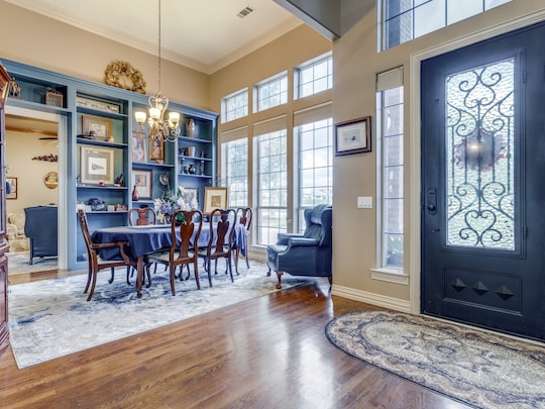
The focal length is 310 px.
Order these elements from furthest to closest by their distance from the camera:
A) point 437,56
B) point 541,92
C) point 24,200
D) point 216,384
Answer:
point 24,200 → point 437,56 → point 541,92 → point 216,384

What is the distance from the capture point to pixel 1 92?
7.58ft

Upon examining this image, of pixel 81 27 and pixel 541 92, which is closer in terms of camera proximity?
pixel 541 92

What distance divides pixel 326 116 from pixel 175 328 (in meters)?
3.66

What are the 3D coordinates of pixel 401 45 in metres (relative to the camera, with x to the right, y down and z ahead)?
(1.27, -1.57, 3.17)

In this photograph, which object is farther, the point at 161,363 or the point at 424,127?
the point at 424,127

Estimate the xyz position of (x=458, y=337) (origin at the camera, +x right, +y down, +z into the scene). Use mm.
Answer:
(1466, 1054, 2526)

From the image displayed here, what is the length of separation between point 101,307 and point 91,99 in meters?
3.77

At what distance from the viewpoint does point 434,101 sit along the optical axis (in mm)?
2950

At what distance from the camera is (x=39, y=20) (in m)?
4.69

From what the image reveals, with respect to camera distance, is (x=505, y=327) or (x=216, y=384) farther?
(x=505, y=327)

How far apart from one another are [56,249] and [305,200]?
4.51 metres

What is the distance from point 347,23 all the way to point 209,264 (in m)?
3.26

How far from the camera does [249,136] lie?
6.02 m

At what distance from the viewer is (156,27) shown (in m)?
5.38

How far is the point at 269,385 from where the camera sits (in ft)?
5.98

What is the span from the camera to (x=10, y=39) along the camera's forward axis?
4421mm

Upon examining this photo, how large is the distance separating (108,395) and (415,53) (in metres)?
3.66

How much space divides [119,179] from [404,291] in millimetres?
4841

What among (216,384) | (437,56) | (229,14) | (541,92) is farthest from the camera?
(229,14)

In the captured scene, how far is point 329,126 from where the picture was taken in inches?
192

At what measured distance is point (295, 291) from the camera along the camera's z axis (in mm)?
3798

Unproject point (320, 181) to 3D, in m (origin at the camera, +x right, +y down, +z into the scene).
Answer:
(0.75, -0.37, 5.01)
